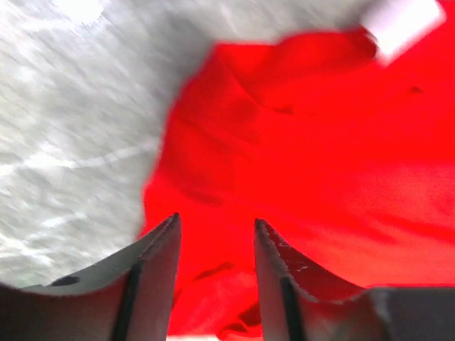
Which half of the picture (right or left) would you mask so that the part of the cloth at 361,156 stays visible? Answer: left
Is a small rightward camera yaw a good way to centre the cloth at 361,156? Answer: yes
